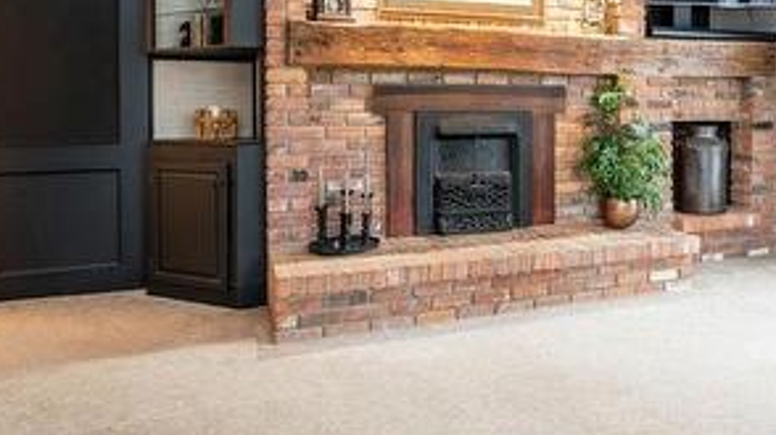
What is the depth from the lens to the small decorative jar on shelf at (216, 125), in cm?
404.3
